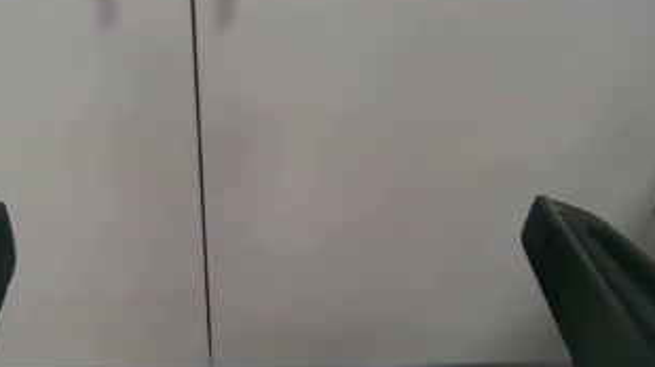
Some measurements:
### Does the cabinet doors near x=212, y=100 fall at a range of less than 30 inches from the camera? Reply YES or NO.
YES

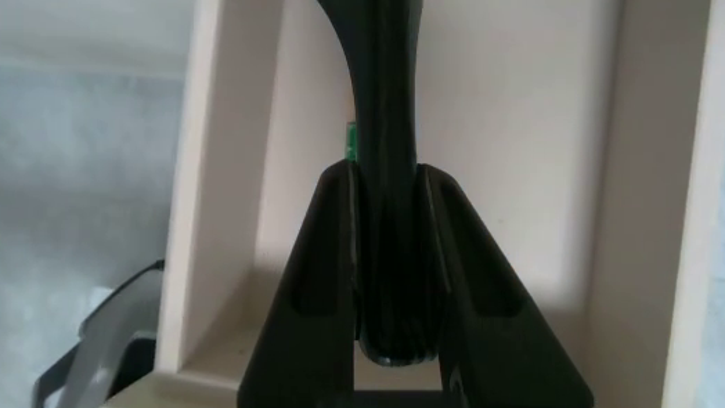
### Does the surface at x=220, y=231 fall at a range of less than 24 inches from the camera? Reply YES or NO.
YES

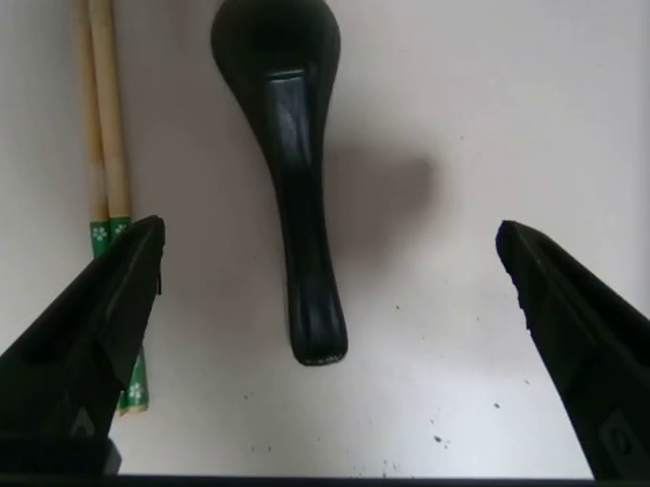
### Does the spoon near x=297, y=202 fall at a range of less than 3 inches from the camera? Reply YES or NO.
NO

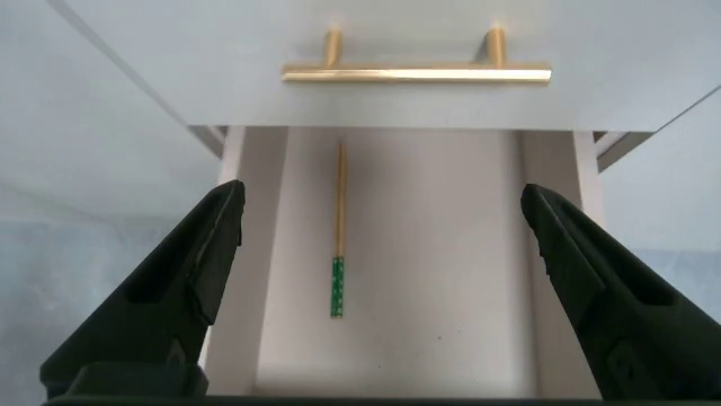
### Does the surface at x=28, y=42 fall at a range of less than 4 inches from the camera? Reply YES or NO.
NO

